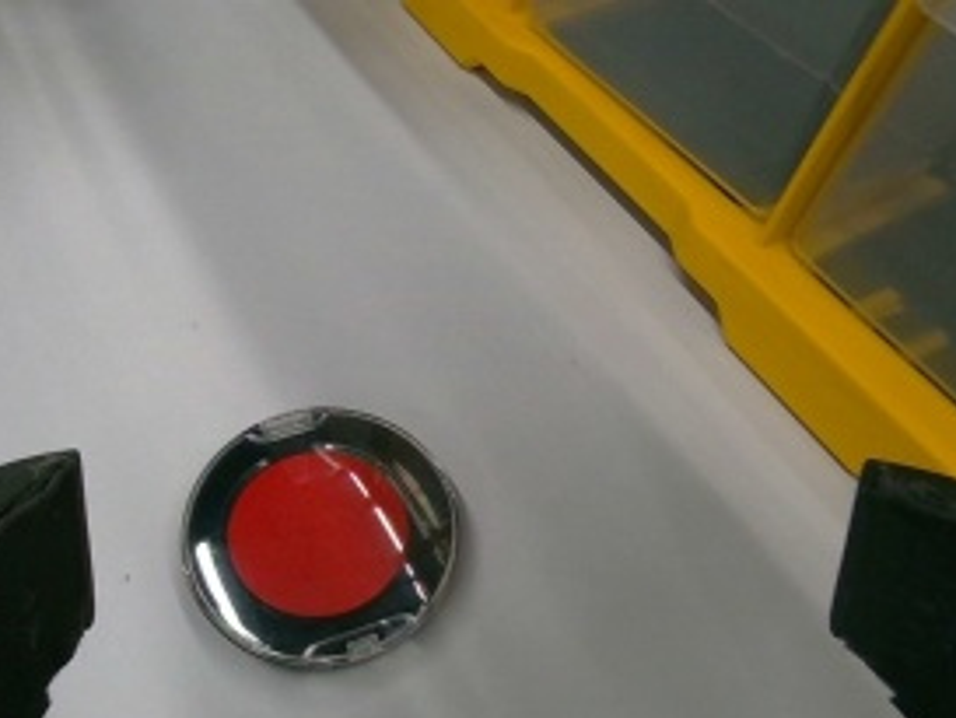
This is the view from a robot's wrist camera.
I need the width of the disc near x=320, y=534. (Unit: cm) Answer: 6.2 cm.
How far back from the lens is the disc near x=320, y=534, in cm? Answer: 17.0 cm.
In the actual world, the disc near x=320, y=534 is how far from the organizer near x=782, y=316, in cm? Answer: 12.6 cm.
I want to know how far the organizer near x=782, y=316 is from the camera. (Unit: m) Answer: 0.188 m.
